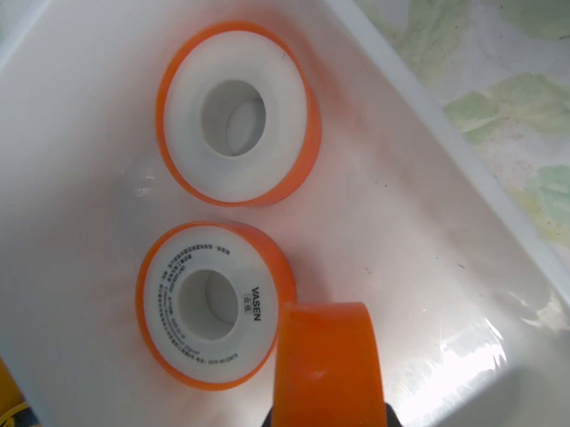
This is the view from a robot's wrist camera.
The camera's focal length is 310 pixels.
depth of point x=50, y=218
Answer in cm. 15.6
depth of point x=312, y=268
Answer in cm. 14.8
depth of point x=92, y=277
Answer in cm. 16.8
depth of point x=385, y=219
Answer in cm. 13.7
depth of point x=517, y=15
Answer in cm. 12.2
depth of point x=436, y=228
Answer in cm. 12.9
